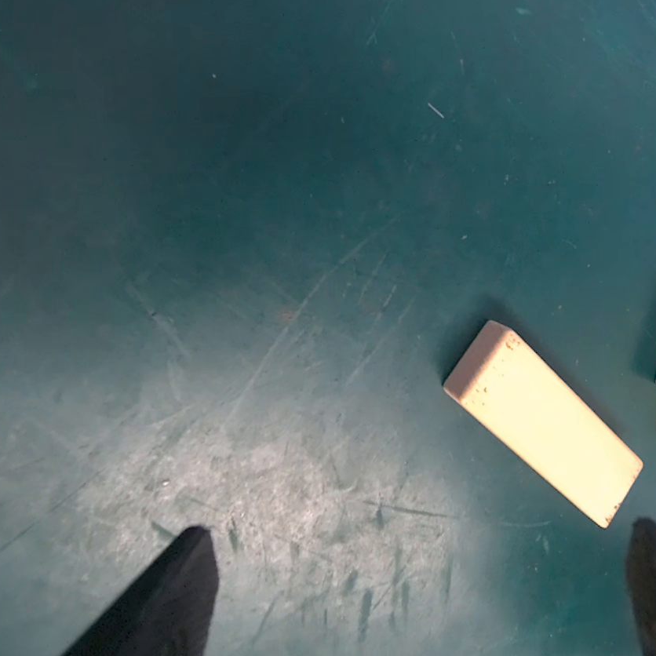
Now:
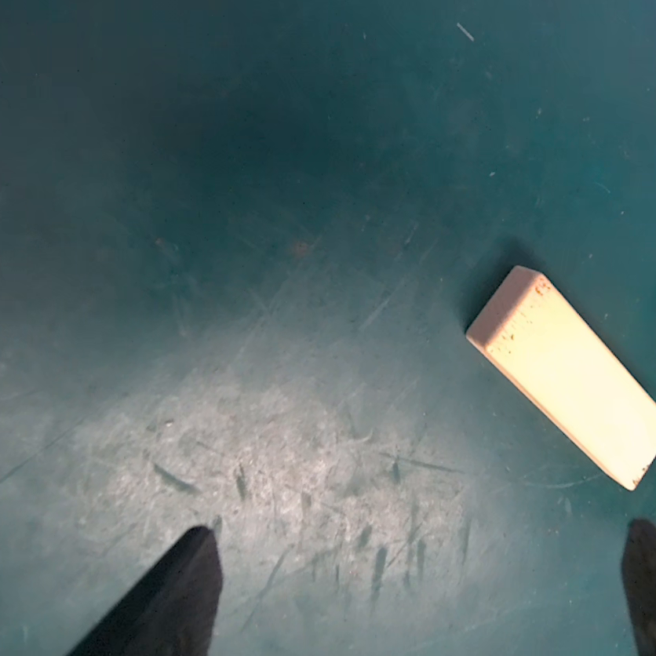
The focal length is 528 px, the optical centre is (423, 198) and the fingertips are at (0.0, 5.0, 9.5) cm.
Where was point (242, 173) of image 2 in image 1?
[231, 250]
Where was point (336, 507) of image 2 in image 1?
[323, 554]
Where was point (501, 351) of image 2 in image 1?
[474, 404]
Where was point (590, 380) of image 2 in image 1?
[561, 425]
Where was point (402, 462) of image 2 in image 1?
[386, 509]
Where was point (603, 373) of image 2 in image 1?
[573, 419]
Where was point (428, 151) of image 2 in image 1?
[404, 220]
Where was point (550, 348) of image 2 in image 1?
[522, 397]
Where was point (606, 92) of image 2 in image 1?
[569, 156]
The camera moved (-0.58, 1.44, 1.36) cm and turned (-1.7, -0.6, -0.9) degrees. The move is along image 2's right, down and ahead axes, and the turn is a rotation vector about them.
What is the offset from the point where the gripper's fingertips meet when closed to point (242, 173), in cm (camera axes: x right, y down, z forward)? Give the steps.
In image 1: (231, 250)
Lens distortion: small, but non-square pixels can throw off triangulation
Estimated depth ≈ 13.5 cm
Right of the camera = (x - centre x) · depth / focal length = (242 - 423) · 13.5 / 528 = -4.6 cm
Down from the camera = (y - centre y) · depth / focal length = (173 - 198) · 13.5 / 528 = -0.6 cm
Offset = (right, down, depth) - fingertips = (-4.6, -0.6, 13.5) - (0.0, 5.0, 9.5) = (-4.6, -5.6, 4.0) cm
Between the fingers? no
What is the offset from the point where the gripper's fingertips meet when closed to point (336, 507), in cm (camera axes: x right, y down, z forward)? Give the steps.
In image 1: (323, 554)
Lens distortion: small, but non-square pixels can throw off triangulation
Estimated depth ≈ 15.8 cm
Right of the camera ≈ -2.6 cm
Down from the camera ≈ 8.7 cm
Offset = (right, down, depth) - fingertips = (-2.6, 8.7, 15.8) - (0.0, 5.0, 9.5) = (-2.6, 3.7, 6.3) cm
Between the fingers? no
